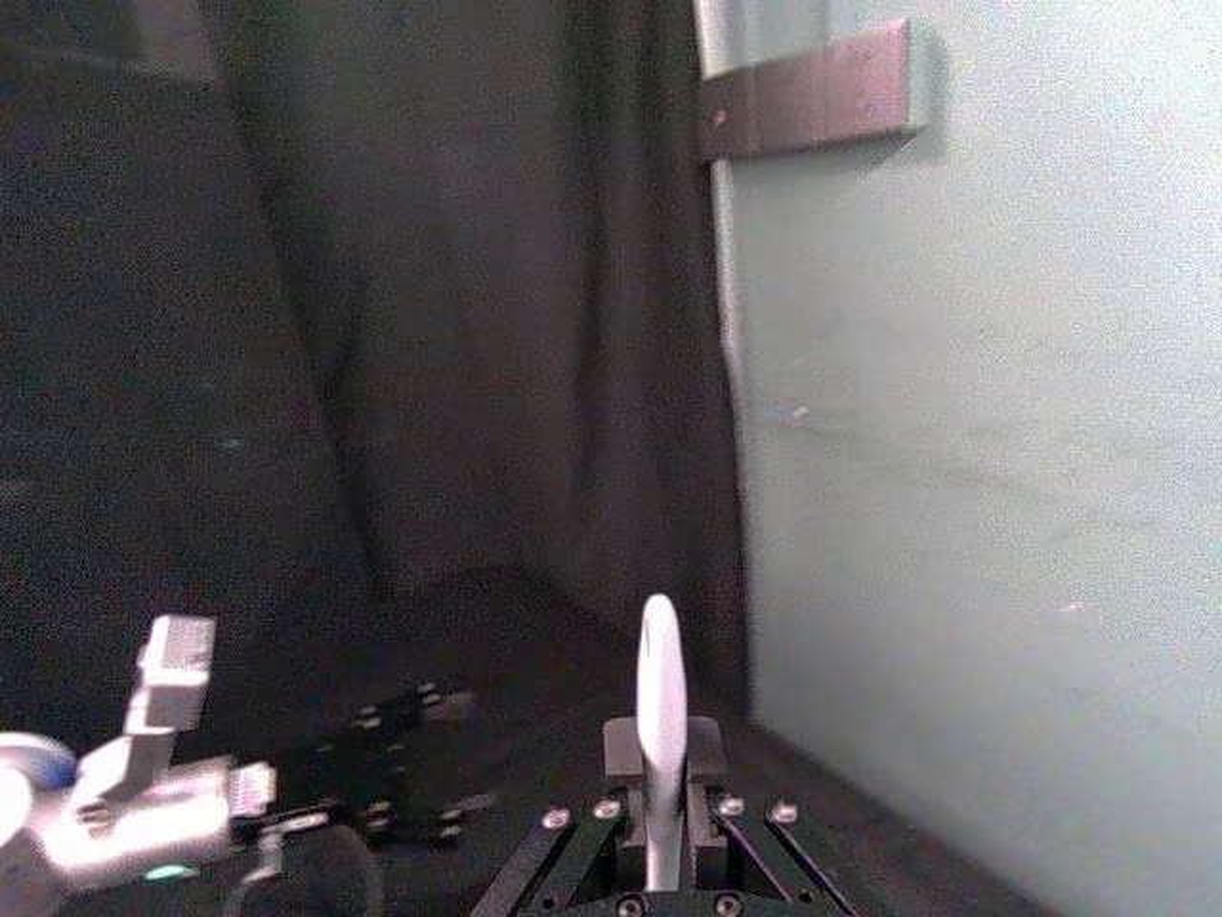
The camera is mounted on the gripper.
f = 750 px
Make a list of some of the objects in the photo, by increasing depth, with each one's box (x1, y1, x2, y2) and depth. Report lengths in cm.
black curtain: [0, 27, 376, 751]; 76.8 cm
black curtain: [204, 0, 747, 701]; 85.1 cm

